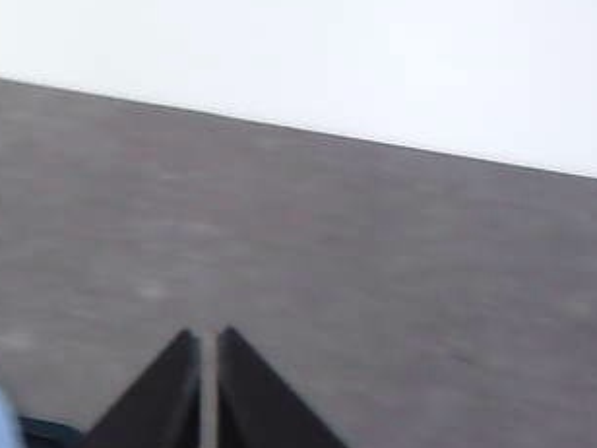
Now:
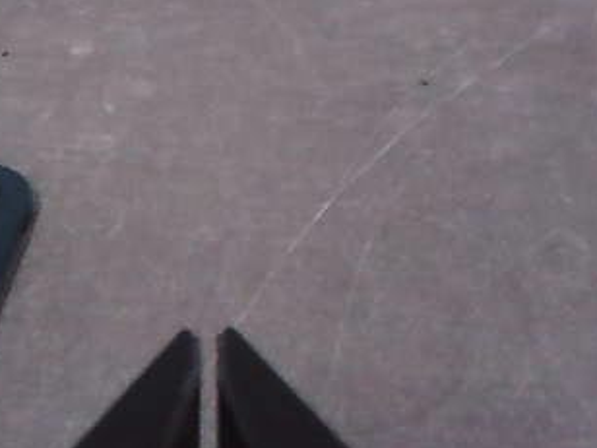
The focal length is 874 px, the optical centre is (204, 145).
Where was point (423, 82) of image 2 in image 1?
[460, 357]
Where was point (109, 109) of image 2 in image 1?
hidden
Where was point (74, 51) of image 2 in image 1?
[148, 293]
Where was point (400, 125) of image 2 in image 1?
[435, 407]
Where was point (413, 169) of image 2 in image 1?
out of view
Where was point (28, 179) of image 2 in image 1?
hidden
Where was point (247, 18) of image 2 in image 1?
[302, 266]
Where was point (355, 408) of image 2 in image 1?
out of view
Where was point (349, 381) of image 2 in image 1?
out of view
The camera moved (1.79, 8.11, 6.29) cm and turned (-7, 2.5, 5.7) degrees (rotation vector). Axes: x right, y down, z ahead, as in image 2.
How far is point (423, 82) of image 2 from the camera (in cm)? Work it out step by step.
Same point in image 1: (460, 357)
Lens distortion: small
Corrected for the turn = (460, 357) rotated by (7, -2.5, -5.7) degrees = (428, 221)
Parallax in y = 221 - 82 = 139 px
Pixels from centre = 221 - 145 = 76 px
Depth = (focal length · move down - pixels from centre · move ahead) / parallax = (874 · 8.11 - 76 · 6.29) / 139 = (7088.14 - 478.04) / 139 = 6610.1 / 139 = 47.6 cm
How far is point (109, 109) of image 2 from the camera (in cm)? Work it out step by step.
Same point in image 1: hidden, so can't triangulate
Depth ≈ 43.1 cm
